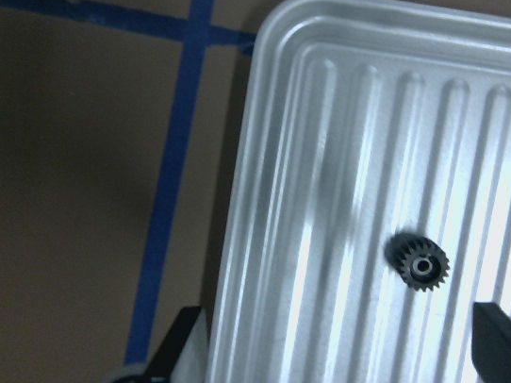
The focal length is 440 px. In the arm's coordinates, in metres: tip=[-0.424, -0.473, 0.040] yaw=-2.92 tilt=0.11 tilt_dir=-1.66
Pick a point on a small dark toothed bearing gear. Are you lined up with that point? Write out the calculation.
Small dark toothed bearing gear: at (418, 259)
Going straight down, the gripper lands at: (326, 282)
Offset right in the picture ≈ 0.040 m
Offset up in the picture ≈ 0.012 m
Picture right, in the arm's axes = (cos(yaw), sin(yaw)) = (cos(-2.92), sin(-2.92)) = (-0.976, -0.220)
Picture up, in the arm's axes = (-sin(yaw), cos(yaw)) = (0.220, -0.976)
Move = offset right × picture right + offset up × picture up = 0.040 × (-0.976, -0.220) + 0.012 × (0.220, -0.976) = (-0.036, -0.021) m
New position = tip + move = (-0.424, -0.473) + (-0.036, -0.021) = (-0.460, -0.494) m
Distance to move = √((-0.036)² + (-0.021)²) = 0.042 m
Lined up (within 0.02 m)? 0.042 ≥ 0.02, so no
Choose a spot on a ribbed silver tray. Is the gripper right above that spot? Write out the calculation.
Ribbed silver tray: at (443, 124)
Going straight down, the gripper lands at: (326, 282)
Offset right in the picture ≈ 0.054 m
Offset up in the picture ≈ 0.072 m
Picture right, in the arm's axes = (cos(yaw), sin(yaw)) = (cos(-2.92), sin(-2.92)) = (-0.976, -0.220)
Picture up, in the arm's axes = (-sin(yaw), cos(yaw)) = (0.220, -0.976)
Move = offset right × picture right + offset up × picture up = 0.054 × (-0.976, -0.220) + 0.072 × (0.220, -0.976) = (-0.037, -0.082) m
New position = tip + move = (-0.424, -0.473) + (-0.037, -0.082) = (-0.461, -0.555) m
Distance to move = √((-0.037)² + (-0.082)²) = 0.090 m
Lined up (within 0.02 m)? 0.090 ≥ 0.02, so no
